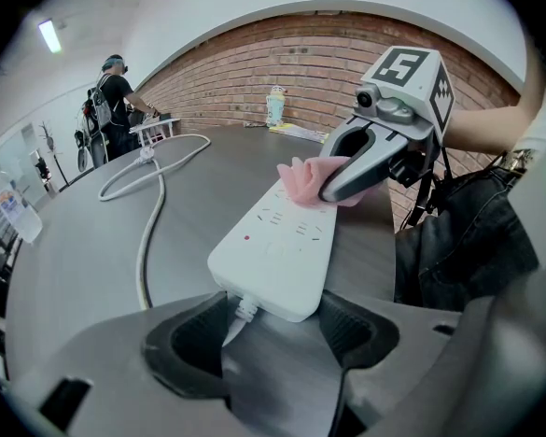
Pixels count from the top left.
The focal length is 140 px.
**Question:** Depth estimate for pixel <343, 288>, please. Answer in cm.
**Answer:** 11.3 centimeters

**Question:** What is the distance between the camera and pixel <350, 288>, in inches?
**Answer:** 4.4 inches

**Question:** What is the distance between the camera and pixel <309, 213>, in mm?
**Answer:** 142 millimeters

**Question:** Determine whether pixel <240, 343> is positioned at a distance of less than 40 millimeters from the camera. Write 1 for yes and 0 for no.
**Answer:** 0

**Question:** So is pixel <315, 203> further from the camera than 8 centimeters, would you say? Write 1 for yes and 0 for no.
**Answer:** 1

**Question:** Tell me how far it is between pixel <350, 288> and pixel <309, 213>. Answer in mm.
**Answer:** 83 millimeters

